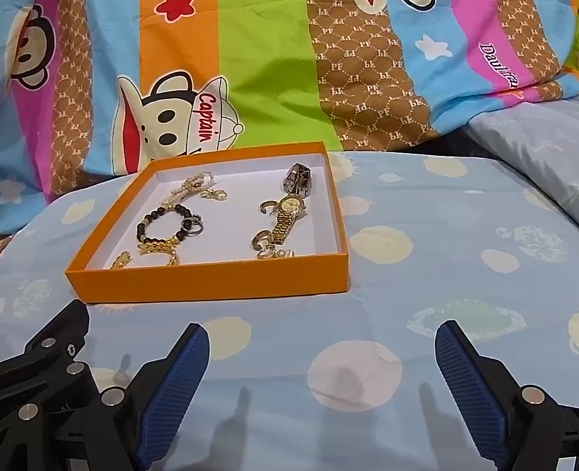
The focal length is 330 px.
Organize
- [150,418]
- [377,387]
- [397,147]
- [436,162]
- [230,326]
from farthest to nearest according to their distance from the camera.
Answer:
[397,147] > [436,162] > [230,326] > [377,387] > [150,418]

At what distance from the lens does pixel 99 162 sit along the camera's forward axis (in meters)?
0.473

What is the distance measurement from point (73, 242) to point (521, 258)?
42.1 cm

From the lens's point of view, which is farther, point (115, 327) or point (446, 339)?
point (115, 327)

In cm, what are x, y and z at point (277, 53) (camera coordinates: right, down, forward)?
(-2.4, -27.5, 45.2)

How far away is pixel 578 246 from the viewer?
0.206 metres

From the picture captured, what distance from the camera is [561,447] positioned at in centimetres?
3.9

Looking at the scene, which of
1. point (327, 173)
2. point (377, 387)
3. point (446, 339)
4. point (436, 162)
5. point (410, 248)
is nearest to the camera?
point (446, 339)

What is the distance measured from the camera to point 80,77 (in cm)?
48.0

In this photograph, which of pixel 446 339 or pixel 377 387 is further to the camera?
pixel 377 387

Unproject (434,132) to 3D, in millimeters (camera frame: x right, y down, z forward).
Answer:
(196, -143, 412)

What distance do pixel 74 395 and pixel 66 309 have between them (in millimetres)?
63

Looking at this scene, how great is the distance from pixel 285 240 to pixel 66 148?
47.6 centimetres

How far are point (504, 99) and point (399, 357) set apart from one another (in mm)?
470

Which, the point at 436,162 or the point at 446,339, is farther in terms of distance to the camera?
the point at 436,162

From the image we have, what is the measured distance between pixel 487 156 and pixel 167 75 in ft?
1.598

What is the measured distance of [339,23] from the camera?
0.461 m

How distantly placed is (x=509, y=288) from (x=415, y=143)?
29.4 centimetres

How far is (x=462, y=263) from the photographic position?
8.47 inches

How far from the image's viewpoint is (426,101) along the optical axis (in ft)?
1.334

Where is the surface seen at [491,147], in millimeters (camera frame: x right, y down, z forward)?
(259, -116, 363)

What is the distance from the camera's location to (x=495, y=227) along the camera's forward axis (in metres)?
0.243

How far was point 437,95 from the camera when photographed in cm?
41.2
